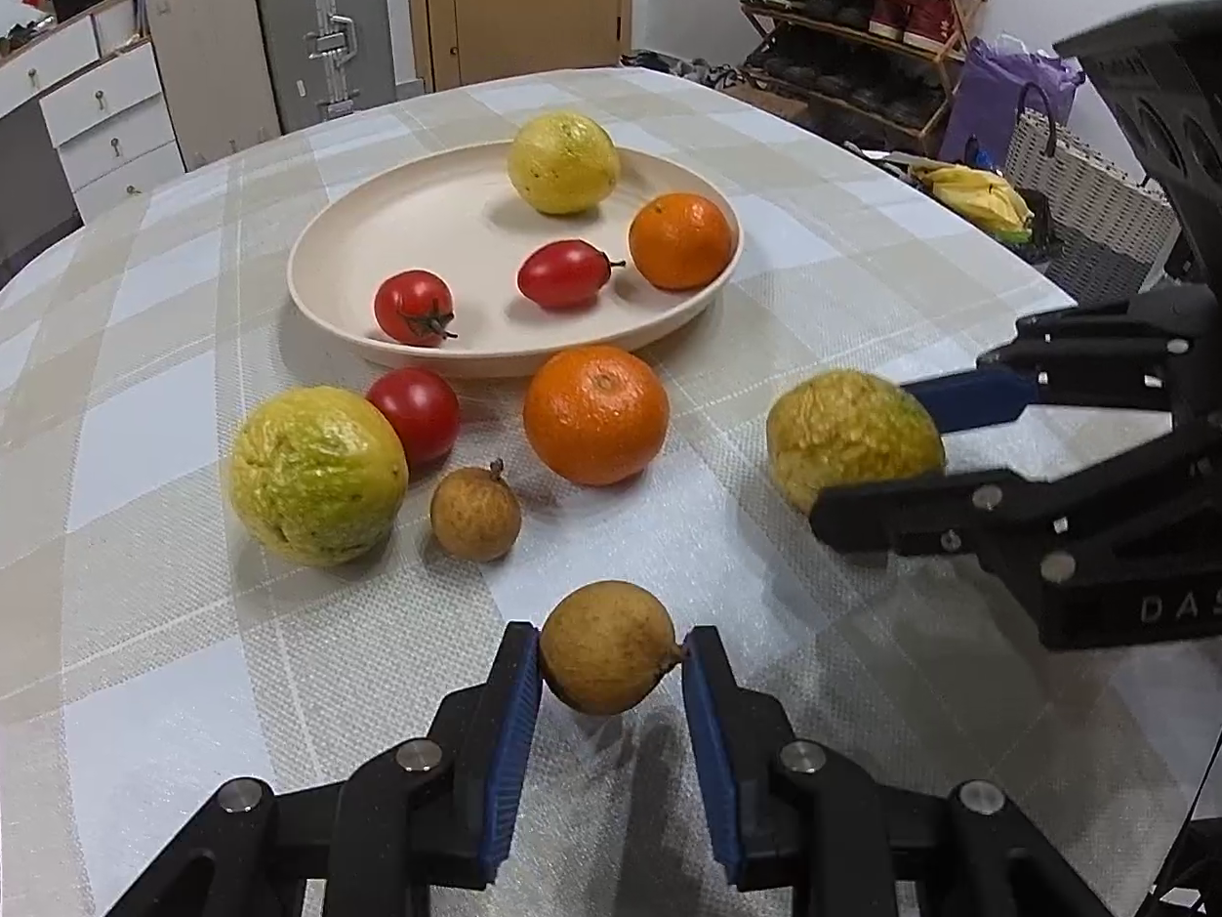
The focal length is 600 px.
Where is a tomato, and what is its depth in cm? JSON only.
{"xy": [418, 399], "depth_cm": 19.7}
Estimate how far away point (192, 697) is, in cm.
15.1
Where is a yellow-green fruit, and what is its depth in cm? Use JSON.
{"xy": [314, 470], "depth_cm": 15.0}
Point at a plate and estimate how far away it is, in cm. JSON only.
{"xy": [450, 214], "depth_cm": 32.5}
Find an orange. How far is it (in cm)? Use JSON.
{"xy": [596, 408], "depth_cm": 18.5}
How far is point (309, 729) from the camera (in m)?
0.150
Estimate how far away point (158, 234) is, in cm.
35.5
